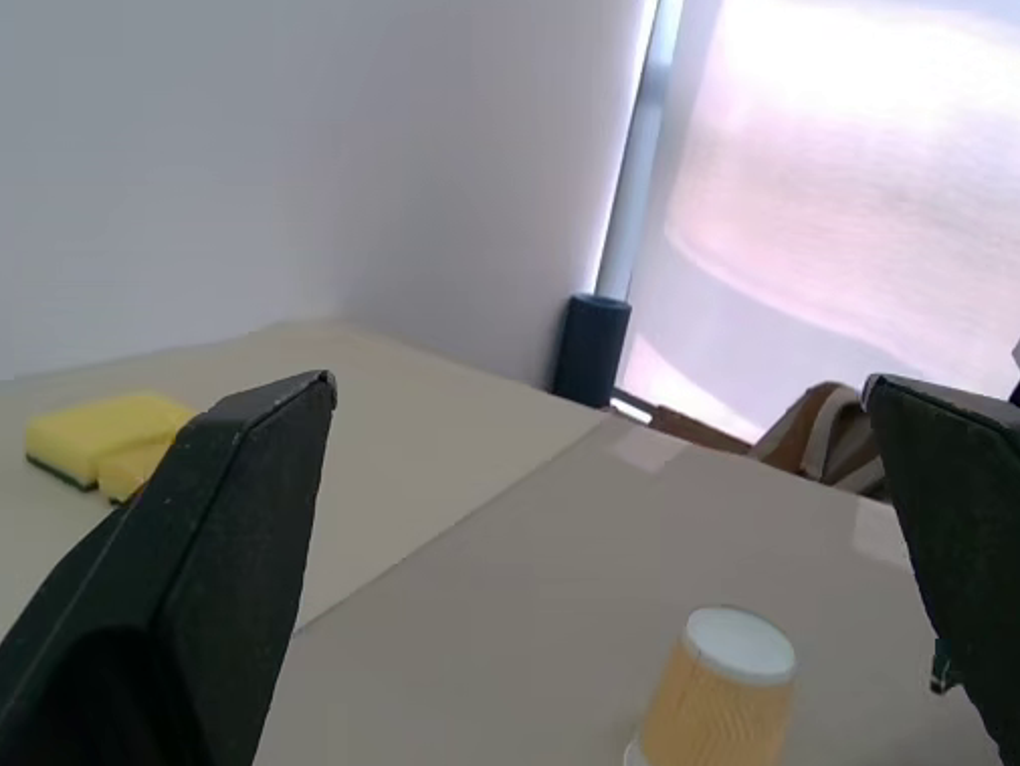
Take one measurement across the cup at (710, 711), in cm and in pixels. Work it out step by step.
Real size: about 5.7 cm
Endpoints: (656, 690), (782, 739)
Size in pixels = sqrt((782 - 656)^2 + (739 - 690)^2) = 135 px
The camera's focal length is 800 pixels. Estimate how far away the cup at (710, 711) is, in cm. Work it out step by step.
Depth = focal length * real size / size in pixels = 800 * 5.7 / 135 = 33.8 cm
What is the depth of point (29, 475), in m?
0.529
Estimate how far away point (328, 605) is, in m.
0.461
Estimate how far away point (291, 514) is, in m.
0.086
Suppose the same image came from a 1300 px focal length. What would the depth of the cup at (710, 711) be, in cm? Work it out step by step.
Depth = focal length * real size / size in pixels = 1300 * 5.7 / 135 = 54.9 cm
